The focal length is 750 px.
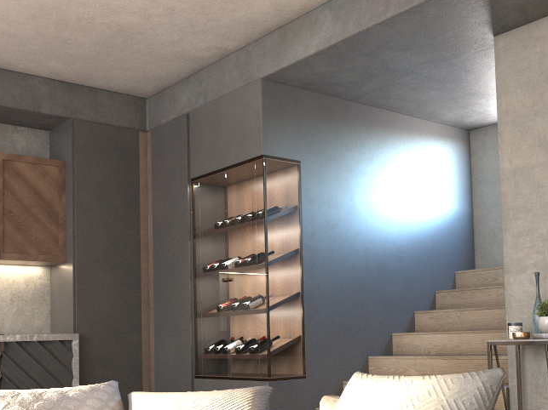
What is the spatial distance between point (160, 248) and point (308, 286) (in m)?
1.59

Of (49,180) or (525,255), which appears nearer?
(525,255)

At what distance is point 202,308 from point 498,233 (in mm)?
2731

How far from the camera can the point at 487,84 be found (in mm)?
5774

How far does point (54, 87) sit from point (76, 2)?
1525 millimetres

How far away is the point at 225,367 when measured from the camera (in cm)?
569

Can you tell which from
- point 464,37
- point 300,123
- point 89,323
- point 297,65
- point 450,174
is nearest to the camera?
point 464,37

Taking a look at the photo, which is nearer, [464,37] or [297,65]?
[464,37]

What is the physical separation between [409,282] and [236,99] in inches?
81.1

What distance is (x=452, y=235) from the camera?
6.68m

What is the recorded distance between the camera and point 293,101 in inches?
227

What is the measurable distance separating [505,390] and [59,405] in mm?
2968

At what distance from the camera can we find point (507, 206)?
465 centimetres

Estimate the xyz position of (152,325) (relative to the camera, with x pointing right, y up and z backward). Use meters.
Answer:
(-1.05, -1.05, -6.58)

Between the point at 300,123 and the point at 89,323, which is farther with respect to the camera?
the point at 89,323

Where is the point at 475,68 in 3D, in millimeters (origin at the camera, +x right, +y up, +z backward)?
(1441, 975, -5435)

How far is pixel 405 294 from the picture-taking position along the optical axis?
20.4 feet

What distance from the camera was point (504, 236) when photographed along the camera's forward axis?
4.64 m

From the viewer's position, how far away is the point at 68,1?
509 centimetres

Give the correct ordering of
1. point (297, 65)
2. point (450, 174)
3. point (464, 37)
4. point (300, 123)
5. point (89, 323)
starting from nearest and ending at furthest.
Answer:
point (464, 37)
point (297, 65)
point (300, 123)
point (89, 323)
point (450, 174)

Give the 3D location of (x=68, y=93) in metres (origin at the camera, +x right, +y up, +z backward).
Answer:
(-1.70, 0.92, -6.57)

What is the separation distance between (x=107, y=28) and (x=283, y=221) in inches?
71.1

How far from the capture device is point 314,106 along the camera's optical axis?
589cm
